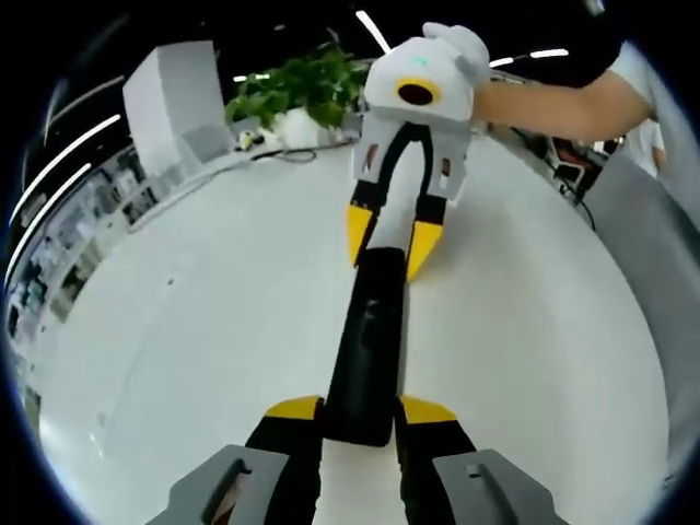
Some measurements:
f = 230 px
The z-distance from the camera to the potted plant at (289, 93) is 37.3 centimetres.
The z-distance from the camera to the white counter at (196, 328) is 17.7 centimetres.
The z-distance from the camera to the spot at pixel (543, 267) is 18.8 centimetres.
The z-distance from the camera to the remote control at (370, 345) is 14.2 centimetres.
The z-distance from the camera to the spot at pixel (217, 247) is 26.7 centimetres.
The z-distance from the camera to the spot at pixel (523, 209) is 26.7 centimetres.
